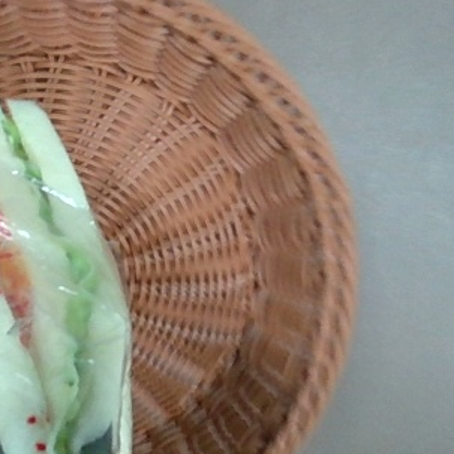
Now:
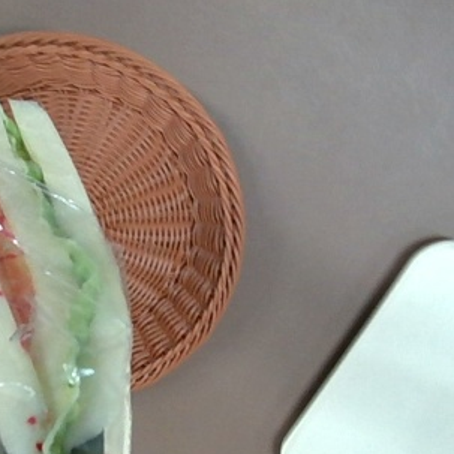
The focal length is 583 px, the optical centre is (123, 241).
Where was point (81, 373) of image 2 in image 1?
moved
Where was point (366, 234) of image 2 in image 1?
out of view
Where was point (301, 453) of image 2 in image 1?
out of view
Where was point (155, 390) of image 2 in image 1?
out of view
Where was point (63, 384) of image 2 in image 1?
moved
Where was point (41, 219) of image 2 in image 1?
moved
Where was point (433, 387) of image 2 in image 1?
out of view
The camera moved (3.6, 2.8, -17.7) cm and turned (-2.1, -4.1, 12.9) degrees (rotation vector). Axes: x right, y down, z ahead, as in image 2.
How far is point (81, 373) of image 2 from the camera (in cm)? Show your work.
Match in image 1: it moved, so can't triangulate
Depth by eye ~ 15.2 cm
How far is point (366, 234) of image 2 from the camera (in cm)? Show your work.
Match in image 1: out of view, so can't triangulate
Depth by eye ~ 48.1 cm
